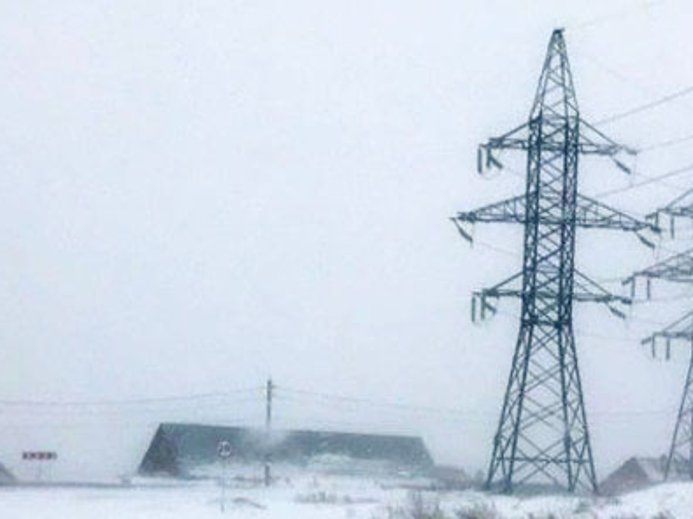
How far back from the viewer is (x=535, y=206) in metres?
42.1

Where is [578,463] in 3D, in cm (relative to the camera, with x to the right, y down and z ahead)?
(614, 543, 4277)

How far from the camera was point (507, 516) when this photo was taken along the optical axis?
34.3m

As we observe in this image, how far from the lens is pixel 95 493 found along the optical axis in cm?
6444

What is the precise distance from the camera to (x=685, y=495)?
39341 mm

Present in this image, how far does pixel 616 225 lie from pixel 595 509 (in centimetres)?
1015

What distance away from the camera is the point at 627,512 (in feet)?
114

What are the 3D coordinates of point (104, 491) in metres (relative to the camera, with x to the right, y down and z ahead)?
(-10.20, 9.79, 66.74)

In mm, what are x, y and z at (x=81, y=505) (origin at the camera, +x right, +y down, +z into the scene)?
(-8641, 8036, 51587)

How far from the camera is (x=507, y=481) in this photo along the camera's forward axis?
4352cm

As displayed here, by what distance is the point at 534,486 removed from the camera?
44.2 metres

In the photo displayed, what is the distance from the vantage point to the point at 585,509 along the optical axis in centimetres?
3755

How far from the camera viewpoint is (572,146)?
42.4 m
